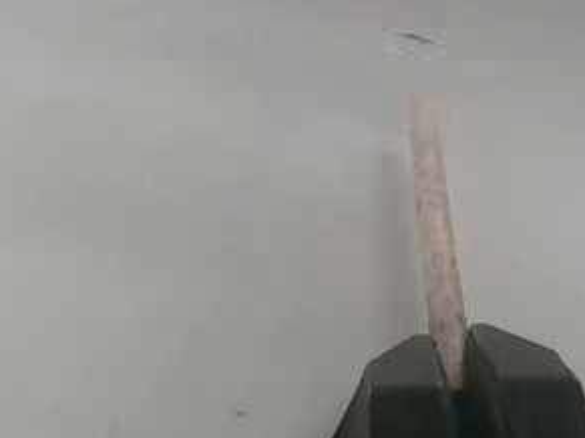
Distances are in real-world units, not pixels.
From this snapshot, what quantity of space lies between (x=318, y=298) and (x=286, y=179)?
2.4 cm

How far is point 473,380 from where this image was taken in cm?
8.4

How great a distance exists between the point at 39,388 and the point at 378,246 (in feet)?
0.174

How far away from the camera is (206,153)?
13.6 centimetres

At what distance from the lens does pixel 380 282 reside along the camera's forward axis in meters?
0.120

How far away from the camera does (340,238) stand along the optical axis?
126 millimetres

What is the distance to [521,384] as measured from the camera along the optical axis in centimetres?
7.3

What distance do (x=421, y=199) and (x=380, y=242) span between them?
1.1cm

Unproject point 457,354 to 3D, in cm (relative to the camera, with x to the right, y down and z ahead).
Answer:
(2.2, 1.8, 10.2)

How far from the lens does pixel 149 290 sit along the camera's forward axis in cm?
11.7

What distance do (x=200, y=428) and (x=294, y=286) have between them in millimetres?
26

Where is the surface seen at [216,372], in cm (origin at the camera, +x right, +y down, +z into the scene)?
(-1.0, 2.1, 10.9)

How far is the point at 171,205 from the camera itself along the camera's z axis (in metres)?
0.128

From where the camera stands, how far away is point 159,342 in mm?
112

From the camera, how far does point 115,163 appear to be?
134 millimetres

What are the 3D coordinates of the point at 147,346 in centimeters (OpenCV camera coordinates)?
(-2.0, 1.8, 11.1)
